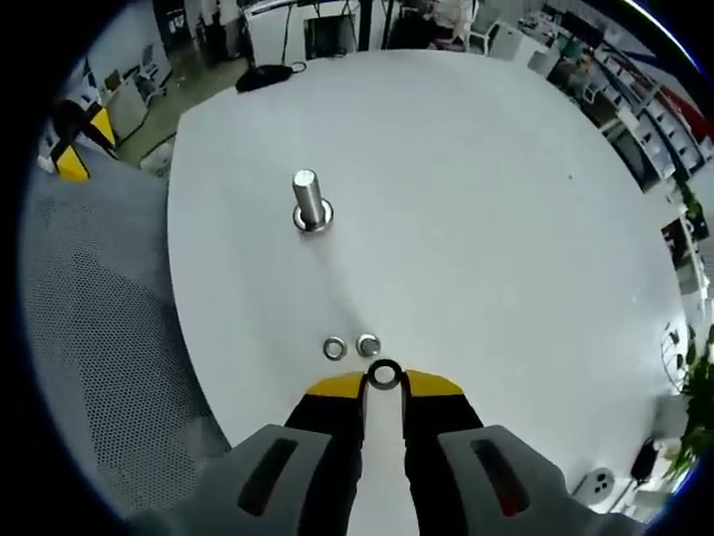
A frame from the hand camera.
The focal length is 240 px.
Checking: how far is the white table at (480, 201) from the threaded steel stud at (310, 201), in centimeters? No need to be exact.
18 centimeters

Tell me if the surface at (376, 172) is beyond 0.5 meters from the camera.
no

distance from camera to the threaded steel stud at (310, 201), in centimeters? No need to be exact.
17 centimeters

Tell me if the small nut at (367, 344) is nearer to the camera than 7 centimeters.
no

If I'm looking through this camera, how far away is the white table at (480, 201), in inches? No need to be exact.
9 inches

